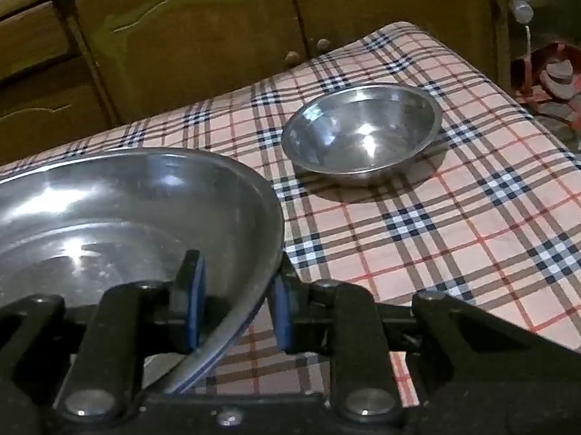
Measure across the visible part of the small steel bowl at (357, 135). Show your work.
Actual size ≈ 16.7 cm
Opposite edges: (285, 154), (441, 113)
Size in the image = sqrt((441 - 285)^2 + (154 - 113)^2) = 161 px
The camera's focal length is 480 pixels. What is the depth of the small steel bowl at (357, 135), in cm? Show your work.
Distance = focal length * actual size / size in the image = 480 * 16.7 / 161 = 49.8 cm
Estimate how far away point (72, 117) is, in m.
0.912
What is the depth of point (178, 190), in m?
0.212
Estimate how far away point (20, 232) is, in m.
0.222
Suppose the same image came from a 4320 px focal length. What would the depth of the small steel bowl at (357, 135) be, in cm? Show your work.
Distance = focal length * actual size / size in the image = 4320 * 16.7 / 161 = 448.1 cm
